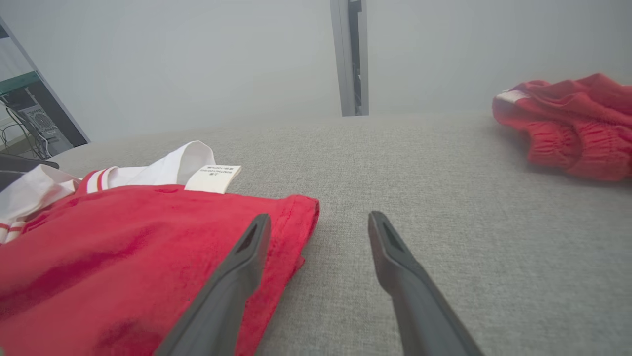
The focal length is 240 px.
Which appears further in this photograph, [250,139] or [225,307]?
[250,139]

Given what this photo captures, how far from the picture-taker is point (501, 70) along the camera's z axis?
1.640ft

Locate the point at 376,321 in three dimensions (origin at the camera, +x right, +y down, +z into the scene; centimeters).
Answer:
(2.9, 6.0, 11.6)

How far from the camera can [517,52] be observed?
0.473 m

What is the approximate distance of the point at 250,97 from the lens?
659mm

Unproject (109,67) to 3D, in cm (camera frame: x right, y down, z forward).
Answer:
(-59.8, -37.5, 68.5)

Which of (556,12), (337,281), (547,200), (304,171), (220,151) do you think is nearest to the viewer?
(337,281)

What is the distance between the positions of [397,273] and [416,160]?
163 mm

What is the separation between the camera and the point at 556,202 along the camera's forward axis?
0.505 ft

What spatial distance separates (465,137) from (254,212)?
0.732ft

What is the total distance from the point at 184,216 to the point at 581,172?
0.819ft

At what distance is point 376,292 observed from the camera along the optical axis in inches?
4.98

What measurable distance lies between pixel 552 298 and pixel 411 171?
12.0 cm

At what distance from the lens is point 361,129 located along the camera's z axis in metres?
0.294

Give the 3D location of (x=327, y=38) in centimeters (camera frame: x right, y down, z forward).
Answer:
(2.6, -35.0, 53.6)

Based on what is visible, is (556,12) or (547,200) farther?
(556,12)

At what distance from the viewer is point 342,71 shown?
57.7 centimetres

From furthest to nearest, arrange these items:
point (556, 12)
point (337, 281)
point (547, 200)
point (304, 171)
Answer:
point (556, 12) > point (304, 171) > point (547, 200) > point (337, 281)

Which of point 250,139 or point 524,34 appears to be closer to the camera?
point 250,139

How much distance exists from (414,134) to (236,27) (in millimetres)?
526

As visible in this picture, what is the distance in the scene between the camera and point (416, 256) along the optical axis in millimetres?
139

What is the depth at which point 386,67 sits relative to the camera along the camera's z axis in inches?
21.83

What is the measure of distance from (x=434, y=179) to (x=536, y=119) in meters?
0.096
